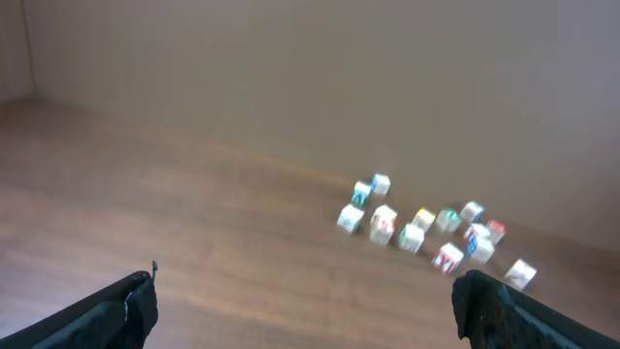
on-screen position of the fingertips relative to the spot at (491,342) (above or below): Above
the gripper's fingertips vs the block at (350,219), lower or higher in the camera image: Lower
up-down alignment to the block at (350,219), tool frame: 223 millimetres down
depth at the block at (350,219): 523 millimetres
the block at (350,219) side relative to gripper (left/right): Right
